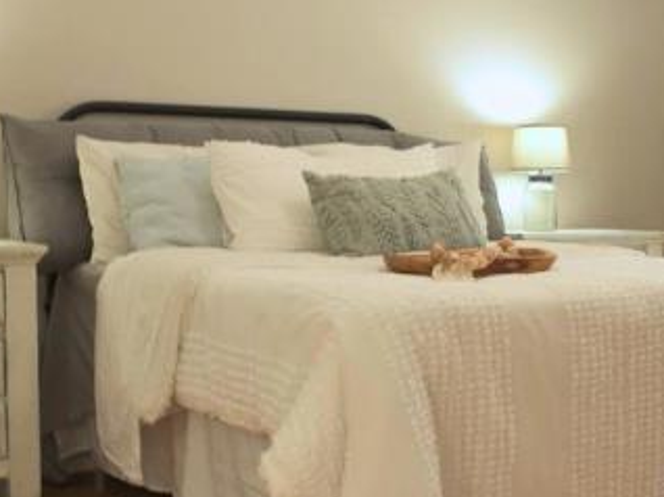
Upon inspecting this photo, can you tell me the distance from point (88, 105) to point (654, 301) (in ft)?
6.96

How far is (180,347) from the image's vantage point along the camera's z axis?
2928 millimetres

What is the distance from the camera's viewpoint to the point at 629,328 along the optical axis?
8.41 feet

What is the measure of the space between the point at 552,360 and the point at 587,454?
235 millimetres

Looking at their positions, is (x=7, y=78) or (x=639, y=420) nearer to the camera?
(x=639, y=420)

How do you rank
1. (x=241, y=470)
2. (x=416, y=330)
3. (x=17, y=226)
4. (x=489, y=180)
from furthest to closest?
(x=489, y=180) > (x=17, y=226) > (x=241, y=470) > (x=416, y=330)

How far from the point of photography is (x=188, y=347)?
289 cm

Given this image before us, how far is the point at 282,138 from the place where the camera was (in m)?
4.17

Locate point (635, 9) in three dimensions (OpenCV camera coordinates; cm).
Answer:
(142, -112, 541)

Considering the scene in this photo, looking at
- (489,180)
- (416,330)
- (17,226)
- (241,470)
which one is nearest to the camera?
(416,330)

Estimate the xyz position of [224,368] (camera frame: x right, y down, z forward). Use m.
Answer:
(-0.24, 0.27, 2.70)

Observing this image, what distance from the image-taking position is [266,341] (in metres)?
2.52

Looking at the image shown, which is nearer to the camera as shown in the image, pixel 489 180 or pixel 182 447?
pixel 182 447

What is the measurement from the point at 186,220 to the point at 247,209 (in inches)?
7.5

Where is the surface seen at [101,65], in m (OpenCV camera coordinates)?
(-0.78, -0.62, 4.05)

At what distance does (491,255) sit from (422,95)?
206 cm

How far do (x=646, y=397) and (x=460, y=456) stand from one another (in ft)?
1.68

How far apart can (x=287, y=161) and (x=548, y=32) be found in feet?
6.30

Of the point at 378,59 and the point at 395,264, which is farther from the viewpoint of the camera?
the point at 378,59

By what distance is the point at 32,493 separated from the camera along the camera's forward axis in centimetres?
334

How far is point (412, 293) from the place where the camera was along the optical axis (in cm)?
241

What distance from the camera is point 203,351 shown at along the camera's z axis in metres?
2.82

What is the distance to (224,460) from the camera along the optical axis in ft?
9.45
